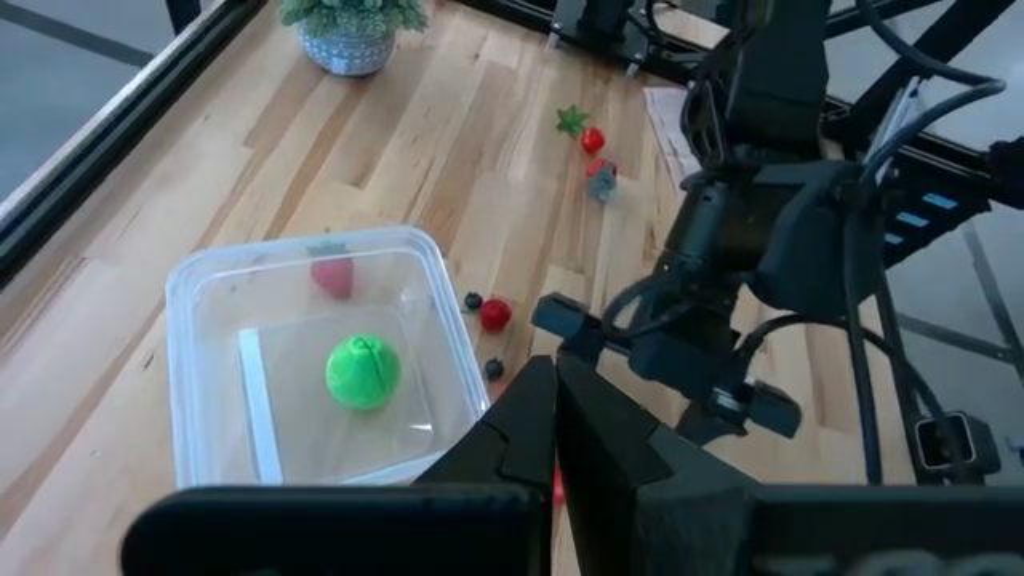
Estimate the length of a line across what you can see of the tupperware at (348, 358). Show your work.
Actual size ≈ 19.8 cm
Edge pixels: (168, 371), (473, 350)
Size in pixels = sqrt((473 - 168)^2 + (371 - 350)^2) = 306 px
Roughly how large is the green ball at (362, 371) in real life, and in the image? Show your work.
Actual size ≈ 5.2 cm
Edge pixels: (362, 336), (362, 410)
Size in pixels = 410 - 336 = 74 px
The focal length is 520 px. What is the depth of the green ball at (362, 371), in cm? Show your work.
Depth = focal length * actual size / size in pixels = 520 * 5.2 / 74 = 36.5 cm
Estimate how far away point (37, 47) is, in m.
1.444
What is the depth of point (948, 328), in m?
1.818
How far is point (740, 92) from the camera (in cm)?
29.8
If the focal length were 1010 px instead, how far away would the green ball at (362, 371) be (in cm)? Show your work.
Depth = focal length * actual size / size in pixels = 1010 * 5.2 / 74 = 71.0 cm
